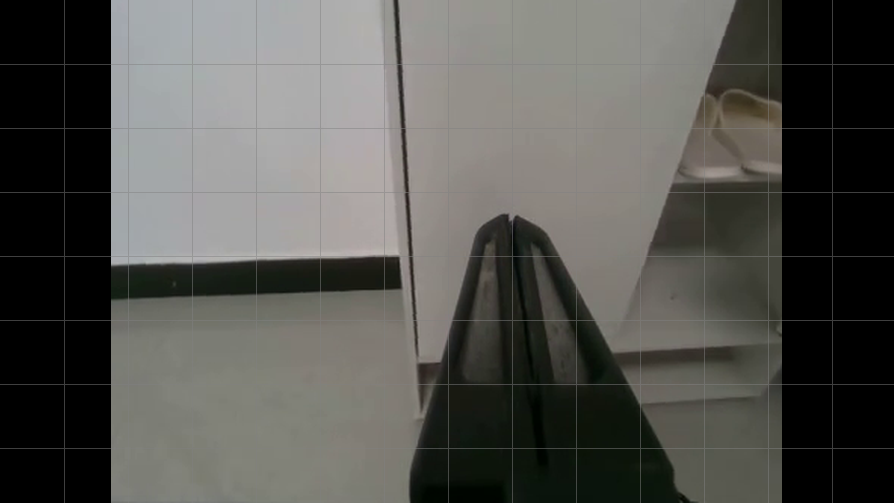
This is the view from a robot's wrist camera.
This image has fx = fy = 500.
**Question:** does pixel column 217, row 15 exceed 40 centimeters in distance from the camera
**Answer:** yes

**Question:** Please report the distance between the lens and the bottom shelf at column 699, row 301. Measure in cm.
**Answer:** around 65.5 centimeters

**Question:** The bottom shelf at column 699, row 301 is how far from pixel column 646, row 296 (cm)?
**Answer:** around 7.3 centimeters

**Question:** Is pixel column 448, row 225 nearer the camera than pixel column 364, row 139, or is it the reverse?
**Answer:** pixel column 448, row 225

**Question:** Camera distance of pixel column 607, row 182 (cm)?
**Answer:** around 42.5 centimeters

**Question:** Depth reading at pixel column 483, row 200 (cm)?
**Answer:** around 42.1 centimeters

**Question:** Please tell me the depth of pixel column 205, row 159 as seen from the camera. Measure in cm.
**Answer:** around 69.1 centimeters

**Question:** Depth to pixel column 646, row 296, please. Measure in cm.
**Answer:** around 66.0 centimeters

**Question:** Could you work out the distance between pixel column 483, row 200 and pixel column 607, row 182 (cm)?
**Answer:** around 11.0 centimeters

